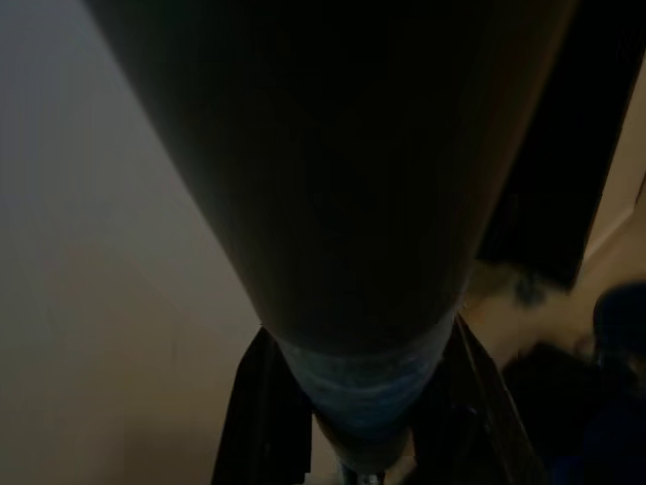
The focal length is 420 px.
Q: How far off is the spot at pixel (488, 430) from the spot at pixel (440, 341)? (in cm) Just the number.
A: 1.7
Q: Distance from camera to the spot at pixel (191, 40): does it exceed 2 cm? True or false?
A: true
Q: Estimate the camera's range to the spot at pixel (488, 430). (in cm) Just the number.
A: 6.6
